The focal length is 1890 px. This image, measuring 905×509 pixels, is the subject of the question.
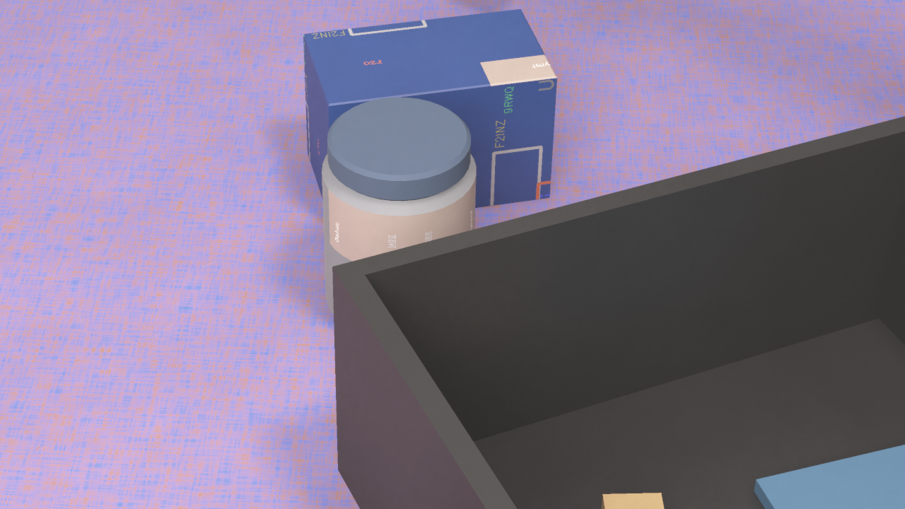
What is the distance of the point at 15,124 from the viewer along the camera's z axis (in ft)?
3.555

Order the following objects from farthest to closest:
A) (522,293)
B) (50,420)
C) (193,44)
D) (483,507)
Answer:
(193,44) > (50,420) > (522,293) > (483,507)

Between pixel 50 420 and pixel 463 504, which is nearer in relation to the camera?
pixel 463 504

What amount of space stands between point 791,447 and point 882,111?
0.988ft

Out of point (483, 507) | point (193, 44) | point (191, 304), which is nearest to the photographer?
point (483, 507)

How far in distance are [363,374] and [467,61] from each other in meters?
0.259

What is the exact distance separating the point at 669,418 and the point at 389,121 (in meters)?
0.194

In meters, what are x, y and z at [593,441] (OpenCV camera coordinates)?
(0.066, 0.087, 0.884)

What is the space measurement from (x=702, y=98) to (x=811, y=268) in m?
0.229

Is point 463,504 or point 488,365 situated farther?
point 488,365

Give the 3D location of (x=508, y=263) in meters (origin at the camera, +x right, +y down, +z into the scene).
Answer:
(0.024, 0.004, 0.824)

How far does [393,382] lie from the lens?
29.76 inches

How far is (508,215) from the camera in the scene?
102.5 centimetres

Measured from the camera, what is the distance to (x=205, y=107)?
1.101 m

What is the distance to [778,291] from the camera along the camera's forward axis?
91.2cm

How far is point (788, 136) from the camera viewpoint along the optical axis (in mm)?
1089

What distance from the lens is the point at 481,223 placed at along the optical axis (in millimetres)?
1019

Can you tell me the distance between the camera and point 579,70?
113.9 centimetres

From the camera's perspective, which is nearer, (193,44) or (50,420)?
(50,420)

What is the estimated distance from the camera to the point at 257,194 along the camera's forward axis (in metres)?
1.035

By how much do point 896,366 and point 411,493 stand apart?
0.939ft

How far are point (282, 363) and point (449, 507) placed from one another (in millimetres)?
220

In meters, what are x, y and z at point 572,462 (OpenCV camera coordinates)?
(0.055, 0.096, 0.873)
